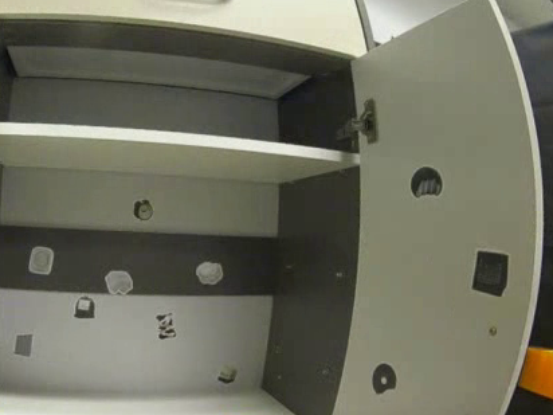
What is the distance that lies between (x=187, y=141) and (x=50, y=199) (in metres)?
0.36

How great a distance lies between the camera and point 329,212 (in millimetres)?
679

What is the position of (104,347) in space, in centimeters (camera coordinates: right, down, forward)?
(-31.0, 30.3, 72.1)

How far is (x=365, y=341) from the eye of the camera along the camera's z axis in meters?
0.53

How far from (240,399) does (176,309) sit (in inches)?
9.48

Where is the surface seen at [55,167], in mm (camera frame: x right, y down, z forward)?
(-383, -86, 679)

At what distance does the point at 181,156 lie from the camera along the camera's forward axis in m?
0.58

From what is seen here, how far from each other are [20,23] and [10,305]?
1.824 feet

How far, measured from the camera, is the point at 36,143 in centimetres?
47.6

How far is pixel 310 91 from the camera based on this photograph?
2.427 ft

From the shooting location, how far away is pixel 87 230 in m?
0.72

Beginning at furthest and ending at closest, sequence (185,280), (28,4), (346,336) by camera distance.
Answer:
1. (185,280)
2. (346,336)
3. (28,4)

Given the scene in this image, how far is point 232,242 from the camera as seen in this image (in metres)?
0.85

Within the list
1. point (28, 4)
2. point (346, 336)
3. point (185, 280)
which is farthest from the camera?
point (185, 280)

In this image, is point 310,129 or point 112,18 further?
point 310,129

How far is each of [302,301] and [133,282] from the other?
1.033 ft

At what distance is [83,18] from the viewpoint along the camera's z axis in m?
0.45

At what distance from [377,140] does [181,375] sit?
24.19 inches

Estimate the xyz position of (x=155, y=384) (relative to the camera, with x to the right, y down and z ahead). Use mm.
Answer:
(-217, 400, 760)

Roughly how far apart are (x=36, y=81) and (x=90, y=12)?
30.2 centimetres

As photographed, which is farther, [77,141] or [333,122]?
[333,122]

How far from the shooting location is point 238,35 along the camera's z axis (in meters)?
0.54

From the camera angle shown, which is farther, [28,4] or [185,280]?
[185,280]
